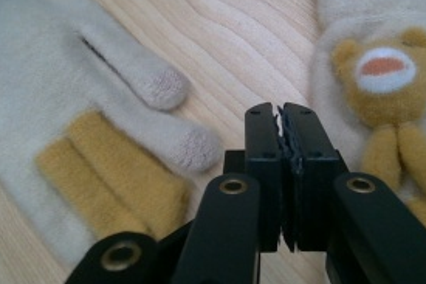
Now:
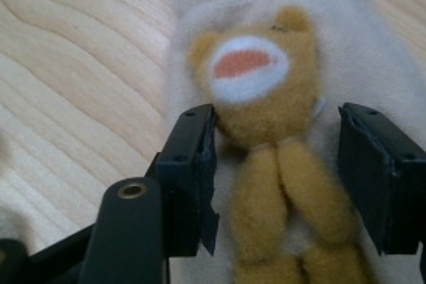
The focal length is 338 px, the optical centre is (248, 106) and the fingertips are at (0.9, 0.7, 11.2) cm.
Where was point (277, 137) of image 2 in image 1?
[400, 120]
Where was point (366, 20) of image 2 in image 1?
out of view
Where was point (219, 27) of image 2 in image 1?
[356, 36]
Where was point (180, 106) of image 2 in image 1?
[324, 90]
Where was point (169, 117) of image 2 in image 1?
[314, 97]
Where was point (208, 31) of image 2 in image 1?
[348, 39]
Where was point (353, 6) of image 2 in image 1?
out of view
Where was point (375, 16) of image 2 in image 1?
out of view
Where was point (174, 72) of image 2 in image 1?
[319, 66]
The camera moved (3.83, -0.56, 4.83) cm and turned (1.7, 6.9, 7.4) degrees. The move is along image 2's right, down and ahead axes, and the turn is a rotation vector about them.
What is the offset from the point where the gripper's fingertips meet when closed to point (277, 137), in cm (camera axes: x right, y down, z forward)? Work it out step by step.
Same point in image 1: (400, 120)
Lens distortion: small
Without the rotation = (400, 120) rotated by (-1.7, -6.9, -7.4) degrees = (355, 113)
Shift in x = 355 − 277 = 78 px
Pixels from centre = 355 − 248 = 107 px
Depth = (focal length × move right − pixels from centre × move ahead) ÷ shift = (338 × 3.83 − 107 × 4.83) ÷ 78 = (1294.54 − 516.81) ÷ 78 = 777.73 ÷ 78 = 10.0 cm
Right of the camera = (x − centre x) × depth ÷ focal length = (277 − 248) × 10.0 ÷ 338 = 0.9 cm
Down from the camera = (y − centre y) × depth ÷ focal length = (137 − 106) × 10.0 ÷ 338 = 0.9 cm
From the fingertips = (right, down, depth) − fingertips = (0.9, 0.9, 10.0) − (0.9, 0.7, 11.2) = (0.0, 0.2, -1.2) cm
Would the fingertips close on that exact spot? yes
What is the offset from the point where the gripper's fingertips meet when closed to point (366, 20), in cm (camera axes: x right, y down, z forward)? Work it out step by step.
Same point in image 1: out of view, so can't triangulate
Depth ≈ 10.7 cm
Right of the camera = (x − centre x) × depth ÷ focal length = (366 − 248) × 10.7 ÷ 338 = 3.7 cm
Down from the camera = (y − centre y) × depth ÷ focal length = (20 − 106) × 10.7 ÷ 338 = -2.7 cm
From the fingertips = (right, down, depth) − fingertips = (3.7, -2.7, 10.7) − (0.9, 0.7, 11.2) = (2.8, -3.4, -0.5) cm
Would the fingertips close on that exact spot? no
